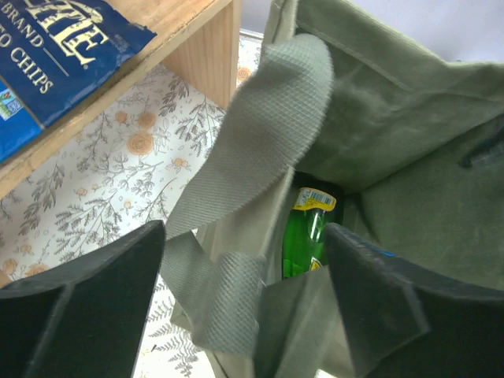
1. Is the bottle less than 30 centimeters from where the fingers end? Reply YES or NO.
YES
2. Along the gripper's pointing direction, how far is the fingertip plane from the blue packet at (64, 46)? Answer in centimetres.
14.0
3. How far across, left or right, is the blue packet at (64, 46) from the jaws? Answer in centimetres. Positive means right.
-13.2
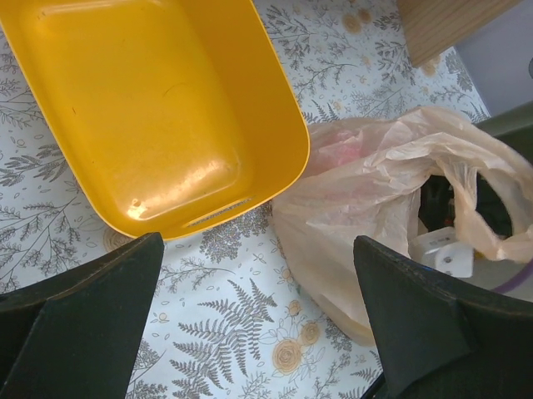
4. Is the yellow bin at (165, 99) less than 53 centimeters from where the fingers end? Reply YES or NO.
YES
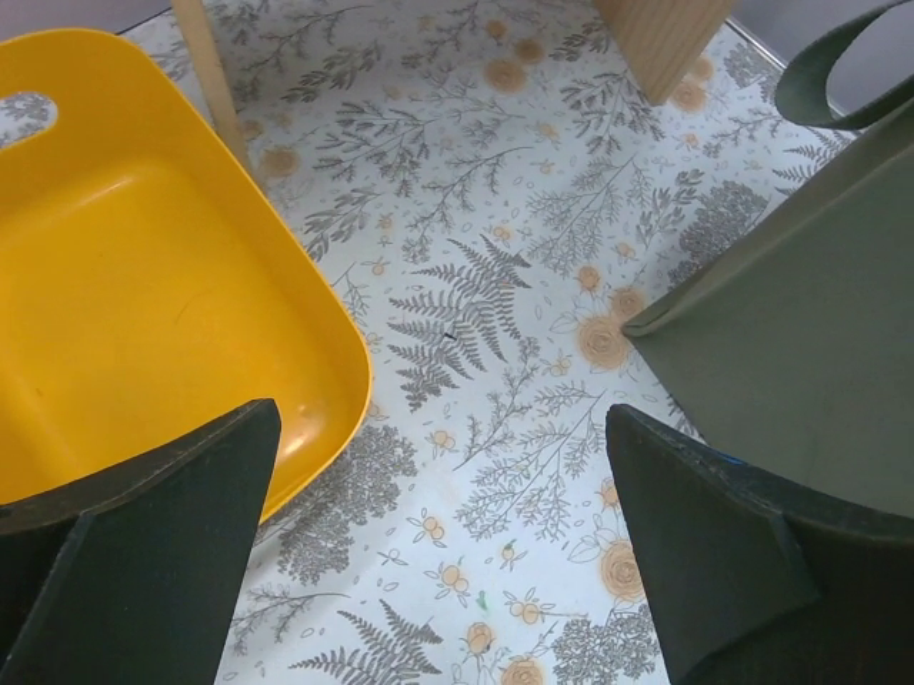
5. Is the yellow bin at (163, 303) less than 22 centimeters from where the fingers end? Reply YES or NO.
NO
